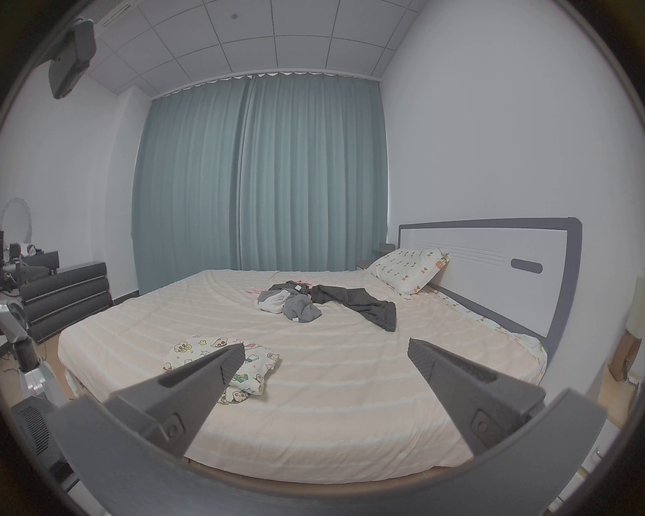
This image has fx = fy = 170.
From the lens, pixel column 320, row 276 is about 144.3 centimetres away.
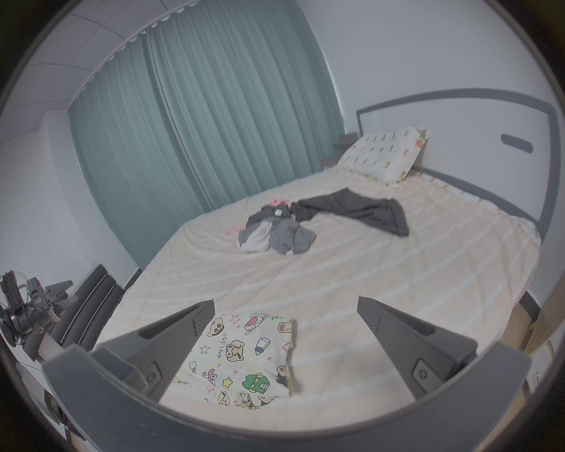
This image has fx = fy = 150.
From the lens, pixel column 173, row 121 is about 115.0 centimetres away.
